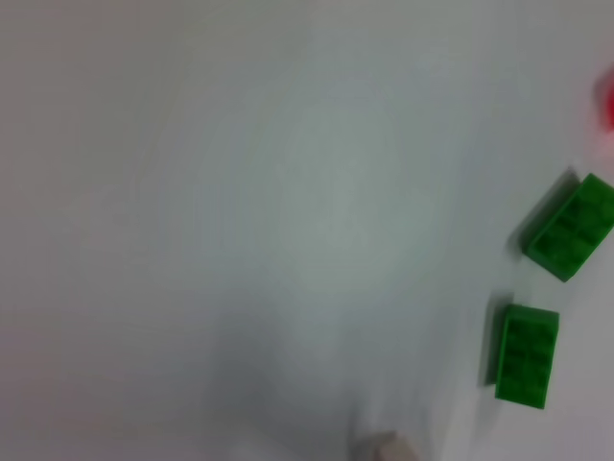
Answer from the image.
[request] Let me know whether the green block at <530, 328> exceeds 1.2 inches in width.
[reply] nope
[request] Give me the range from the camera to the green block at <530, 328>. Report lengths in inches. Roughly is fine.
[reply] 7
